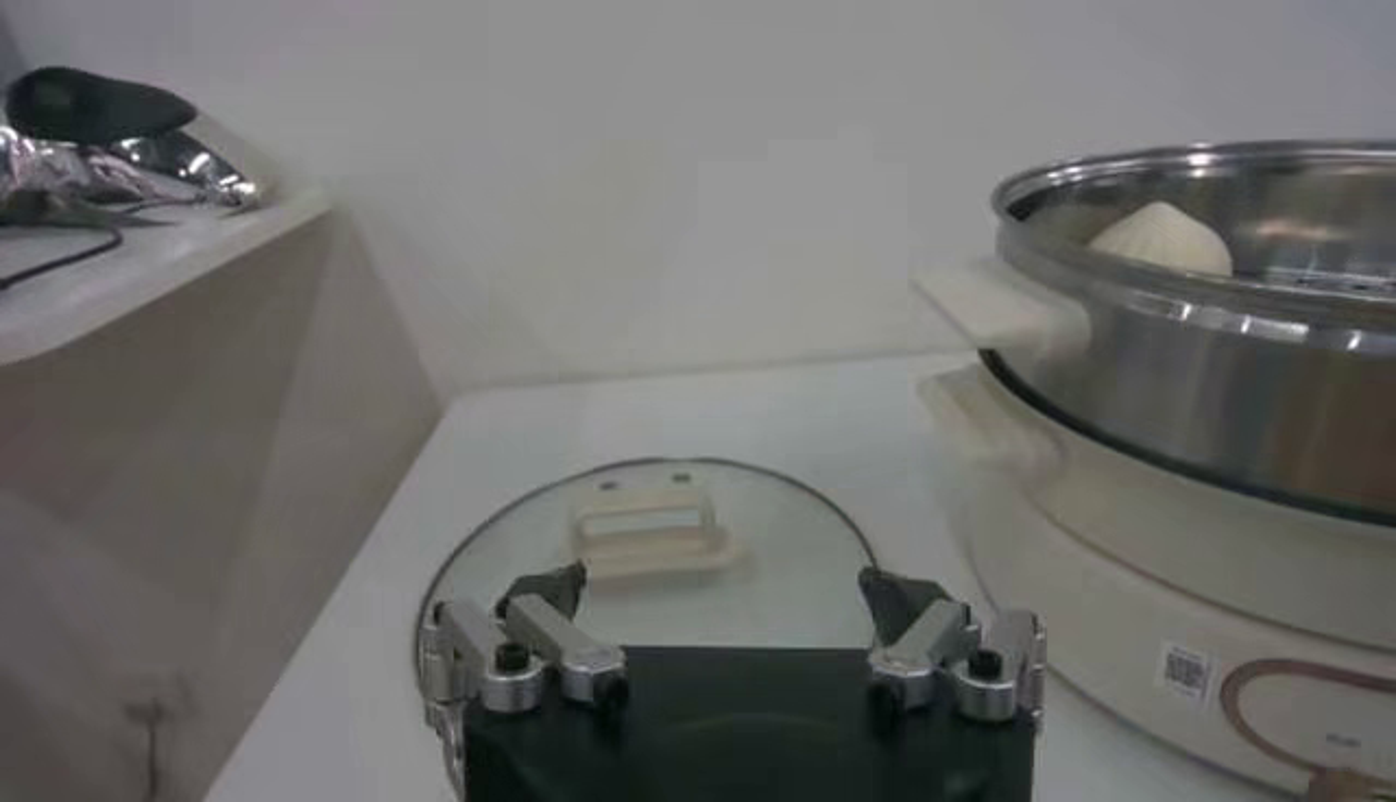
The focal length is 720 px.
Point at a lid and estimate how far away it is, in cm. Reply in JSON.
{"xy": [725, 554], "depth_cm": 42.3}
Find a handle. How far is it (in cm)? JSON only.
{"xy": [1006, 312], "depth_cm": 28.6}
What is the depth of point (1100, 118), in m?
0.604
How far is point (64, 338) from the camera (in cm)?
36.4
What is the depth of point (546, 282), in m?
0.666
